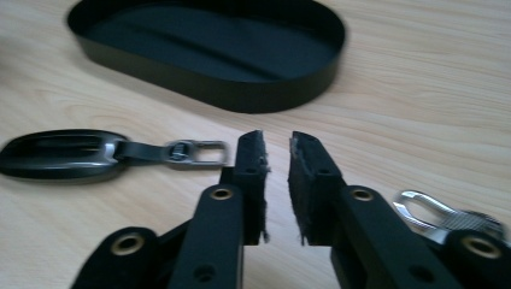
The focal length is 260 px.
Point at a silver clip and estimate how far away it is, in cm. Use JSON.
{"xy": [183, 151], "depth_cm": 17.4}
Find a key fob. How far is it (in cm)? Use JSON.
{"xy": [68, 154], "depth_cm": 16.8}
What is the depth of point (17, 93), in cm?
23.6
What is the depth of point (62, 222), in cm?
15.2
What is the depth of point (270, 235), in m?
0.143
